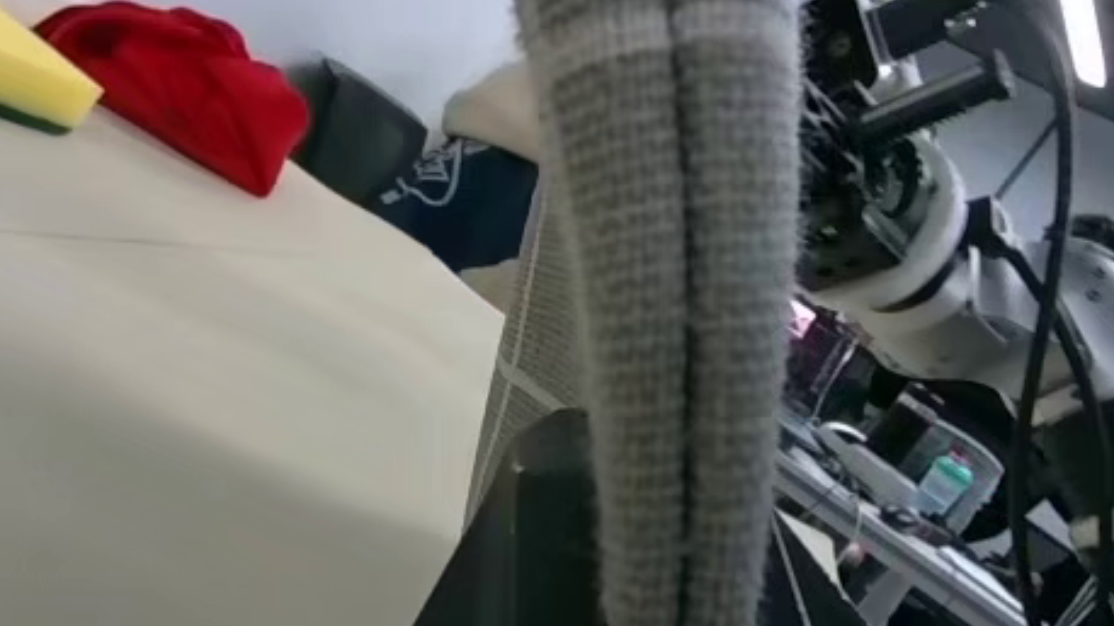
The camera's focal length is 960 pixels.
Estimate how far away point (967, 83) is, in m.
0.292
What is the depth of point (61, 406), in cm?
25.3
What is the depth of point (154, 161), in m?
0.514
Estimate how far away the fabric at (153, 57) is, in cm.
56.5
